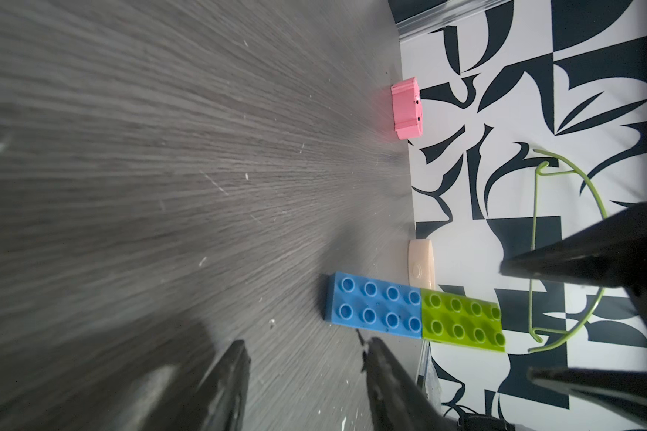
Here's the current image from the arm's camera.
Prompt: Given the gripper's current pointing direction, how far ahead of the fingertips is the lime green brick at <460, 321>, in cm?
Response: 5.0 centimetres

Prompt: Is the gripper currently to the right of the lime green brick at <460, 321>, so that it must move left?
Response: No

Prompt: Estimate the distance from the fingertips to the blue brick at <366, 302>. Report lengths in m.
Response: 0.071 metres

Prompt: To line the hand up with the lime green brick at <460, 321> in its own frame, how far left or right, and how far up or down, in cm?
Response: 10.0 centimetres to the right, 4.1 centimetres down

